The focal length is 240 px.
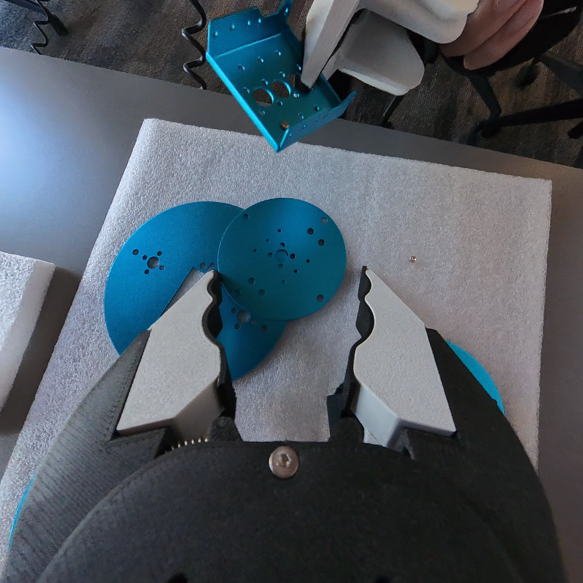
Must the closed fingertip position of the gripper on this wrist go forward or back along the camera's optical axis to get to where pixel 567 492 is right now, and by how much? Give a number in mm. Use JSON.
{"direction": "back", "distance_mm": 29}

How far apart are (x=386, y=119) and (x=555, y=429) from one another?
3.446ft

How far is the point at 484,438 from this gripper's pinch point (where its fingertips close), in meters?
0.117

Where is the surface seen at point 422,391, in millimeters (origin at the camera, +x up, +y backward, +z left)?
(-28, -68, -36)

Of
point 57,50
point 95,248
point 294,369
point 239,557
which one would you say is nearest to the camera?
point 239,557

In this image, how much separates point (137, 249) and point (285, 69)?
13.3 cm

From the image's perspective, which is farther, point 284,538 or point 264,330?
point 264,330

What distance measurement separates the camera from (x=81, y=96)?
19.6cm

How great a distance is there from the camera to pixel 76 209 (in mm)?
176

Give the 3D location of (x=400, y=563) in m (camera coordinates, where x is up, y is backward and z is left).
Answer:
(-0.043, -0.038, -0.017)

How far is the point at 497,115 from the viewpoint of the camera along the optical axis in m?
0.871

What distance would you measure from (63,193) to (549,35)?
0.316 meters

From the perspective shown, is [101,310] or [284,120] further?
[101,310]

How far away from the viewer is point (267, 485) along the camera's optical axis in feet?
0.154

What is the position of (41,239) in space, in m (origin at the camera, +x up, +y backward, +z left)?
(0.037, -0.173, 0.177)

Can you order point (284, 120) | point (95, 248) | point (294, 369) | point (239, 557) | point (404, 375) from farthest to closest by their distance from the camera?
point (95, 248), point (294, 369), point (284, 120), point (404, 375), point (239, 557)

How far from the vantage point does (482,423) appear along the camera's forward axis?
60 mm

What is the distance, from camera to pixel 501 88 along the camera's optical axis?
0.970 m

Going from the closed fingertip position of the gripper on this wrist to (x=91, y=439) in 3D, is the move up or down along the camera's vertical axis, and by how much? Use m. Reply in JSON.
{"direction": "down", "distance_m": 0.049}

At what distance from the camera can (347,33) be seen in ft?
0.393

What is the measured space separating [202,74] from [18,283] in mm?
1315

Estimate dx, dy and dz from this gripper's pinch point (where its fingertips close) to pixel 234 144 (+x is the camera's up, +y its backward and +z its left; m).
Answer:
(0.091, -0.022, 0.040)

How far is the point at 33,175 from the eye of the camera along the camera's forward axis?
184 mm

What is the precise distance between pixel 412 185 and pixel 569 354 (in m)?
0.131

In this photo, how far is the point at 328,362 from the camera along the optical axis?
0.142 metres

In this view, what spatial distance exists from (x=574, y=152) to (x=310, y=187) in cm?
135.8

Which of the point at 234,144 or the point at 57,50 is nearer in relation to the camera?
the point at 234,144
